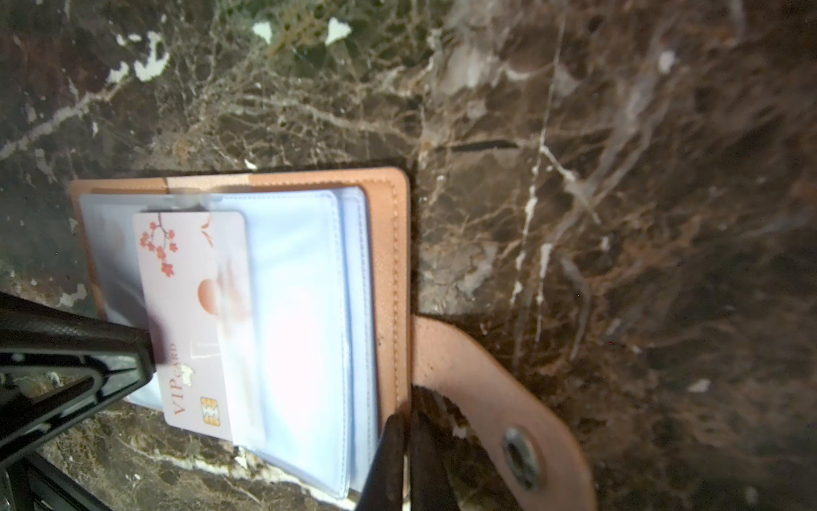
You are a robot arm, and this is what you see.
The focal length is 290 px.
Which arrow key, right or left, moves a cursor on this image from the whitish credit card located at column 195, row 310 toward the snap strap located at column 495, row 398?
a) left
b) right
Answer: b)
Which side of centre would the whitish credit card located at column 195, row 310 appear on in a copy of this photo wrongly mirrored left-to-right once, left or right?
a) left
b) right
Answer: b)
